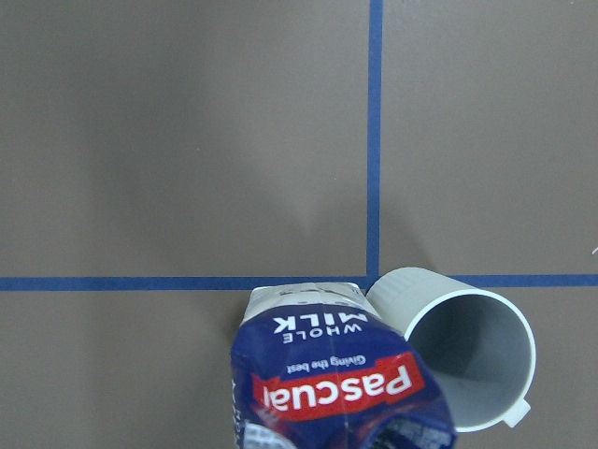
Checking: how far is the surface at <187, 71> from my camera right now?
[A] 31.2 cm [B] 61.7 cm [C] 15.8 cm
[A]
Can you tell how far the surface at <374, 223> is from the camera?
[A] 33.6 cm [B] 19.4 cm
[A]
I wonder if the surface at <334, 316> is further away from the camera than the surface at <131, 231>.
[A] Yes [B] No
[B]
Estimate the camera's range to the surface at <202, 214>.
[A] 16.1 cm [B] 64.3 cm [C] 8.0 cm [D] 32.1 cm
[D]
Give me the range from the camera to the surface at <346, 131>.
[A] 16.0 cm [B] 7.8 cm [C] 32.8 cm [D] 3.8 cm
[C]
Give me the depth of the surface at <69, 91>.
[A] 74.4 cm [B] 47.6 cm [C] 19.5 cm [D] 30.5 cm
[D]
